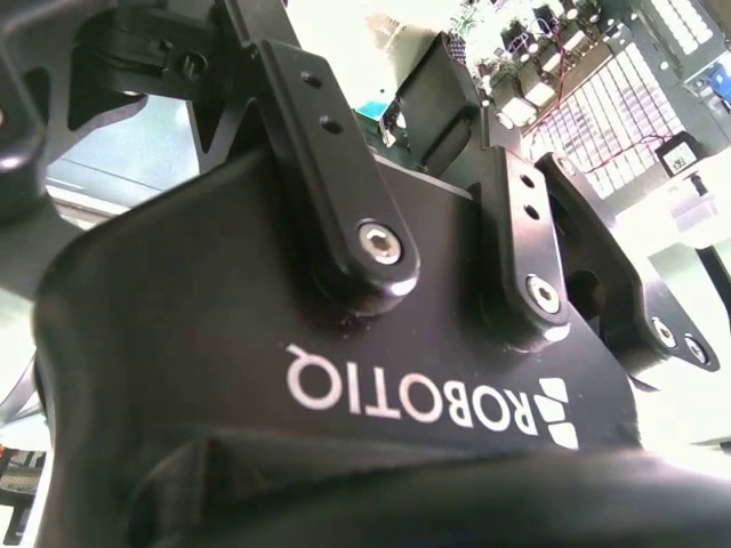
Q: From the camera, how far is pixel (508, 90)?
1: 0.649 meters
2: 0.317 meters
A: 2
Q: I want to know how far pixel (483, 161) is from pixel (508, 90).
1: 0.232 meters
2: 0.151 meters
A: 1
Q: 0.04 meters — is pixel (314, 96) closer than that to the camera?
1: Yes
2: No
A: 2
